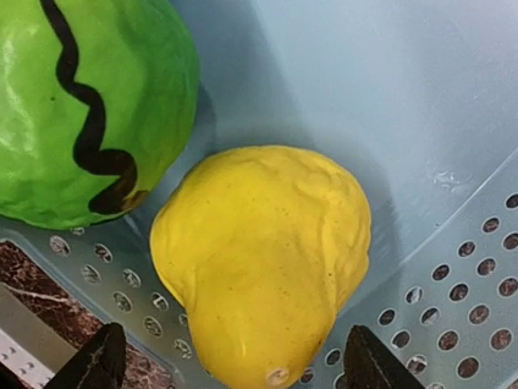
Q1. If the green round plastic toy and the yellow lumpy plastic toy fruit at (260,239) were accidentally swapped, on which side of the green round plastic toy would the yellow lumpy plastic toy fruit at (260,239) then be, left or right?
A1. left

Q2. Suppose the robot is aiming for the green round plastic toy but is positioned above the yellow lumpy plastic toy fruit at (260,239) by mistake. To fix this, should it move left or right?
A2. left

